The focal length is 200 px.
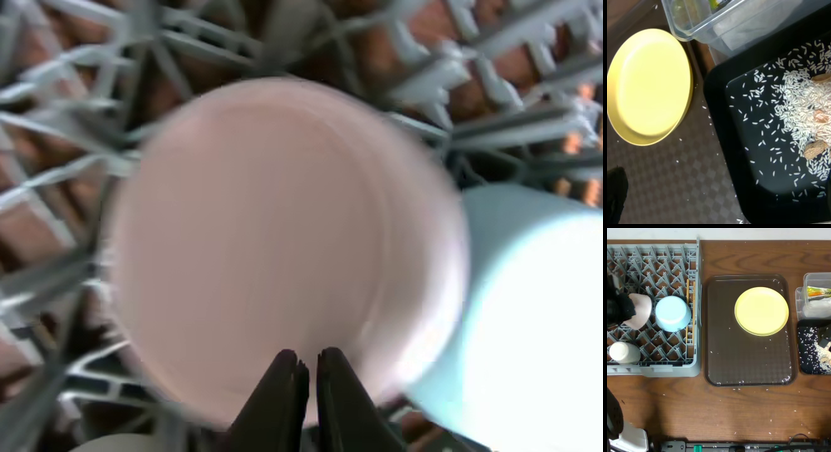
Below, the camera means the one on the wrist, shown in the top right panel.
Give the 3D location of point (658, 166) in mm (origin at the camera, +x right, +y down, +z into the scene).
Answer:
(-95, 87, 322)

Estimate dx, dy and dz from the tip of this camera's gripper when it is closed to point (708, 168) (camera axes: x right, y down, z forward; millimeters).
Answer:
(-16, 43, 184)

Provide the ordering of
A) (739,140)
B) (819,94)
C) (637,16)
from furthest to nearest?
(637,16) > (739,140) > (819,94)

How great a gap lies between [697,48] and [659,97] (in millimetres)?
96

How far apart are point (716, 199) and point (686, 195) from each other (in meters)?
0.050

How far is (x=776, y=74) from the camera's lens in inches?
9.45

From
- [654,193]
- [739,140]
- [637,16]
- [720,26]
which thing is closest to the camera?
[720,26]

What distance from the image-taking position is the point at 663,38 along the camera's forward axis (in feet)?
1.021

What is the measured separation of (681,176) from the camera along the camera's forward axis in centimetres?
30.0

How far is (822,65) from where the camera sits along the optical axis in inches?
8.51

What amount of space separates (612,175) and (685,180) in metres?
0.225

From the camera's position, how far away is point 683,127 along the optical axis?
0.990 ft

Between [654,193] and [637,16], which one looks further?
[637,16]

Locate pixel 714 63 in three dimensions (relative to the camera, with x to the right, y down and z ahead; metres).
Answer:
(-0.006, -0.069, 0.284)

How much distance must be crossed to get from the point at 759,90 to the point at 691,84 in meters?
0.097

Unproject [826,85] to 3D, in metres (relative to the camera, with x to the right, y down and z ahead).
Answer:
(0.116, -0.028, 0.213)

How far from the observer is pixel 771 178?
23.8cm

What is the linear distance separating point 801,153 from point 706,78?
0.138 metres

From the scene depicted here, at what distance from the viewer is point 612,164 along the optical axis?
374 mm

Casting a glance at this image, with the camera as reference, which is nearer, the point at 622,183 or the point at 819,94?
the point at 622,183

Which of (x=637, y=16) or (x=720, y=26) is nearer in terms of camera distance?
(x=720, y=26)

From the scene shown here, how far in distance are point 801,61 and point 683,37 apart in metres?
0.134

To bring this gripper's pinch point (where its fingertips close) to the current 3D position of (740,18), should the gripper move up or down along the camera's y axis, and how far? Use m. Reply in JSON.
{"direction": "up", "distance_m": 0.123}

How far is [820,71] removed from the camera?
8.54 inches

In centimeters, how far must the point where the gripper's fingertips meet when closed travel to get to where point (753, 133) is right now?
16.2

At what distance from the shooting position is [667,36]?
0.303 metres

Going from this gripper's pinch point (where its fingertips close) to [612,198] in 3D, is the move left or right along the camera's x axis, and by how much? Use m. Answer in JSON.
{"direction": "left", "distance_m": 0.045}
